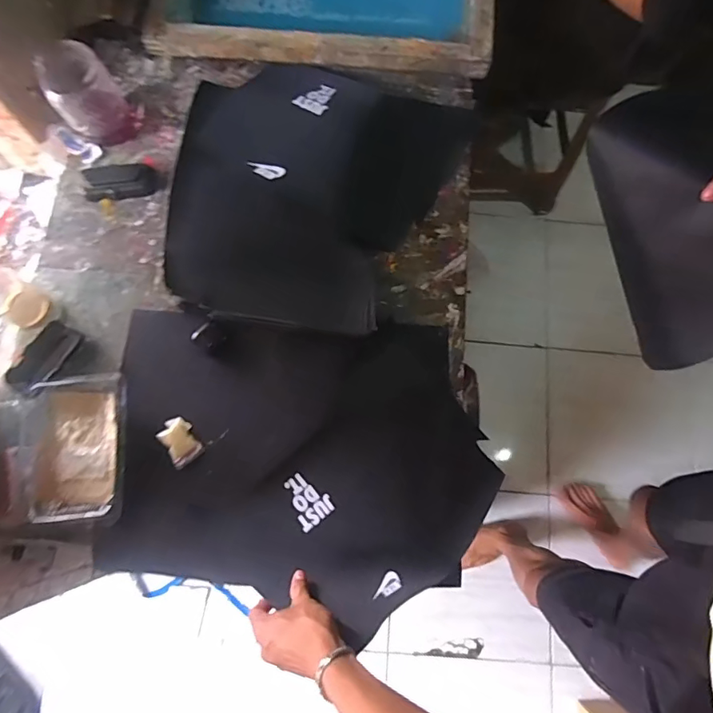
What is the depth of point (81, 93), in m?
0.68
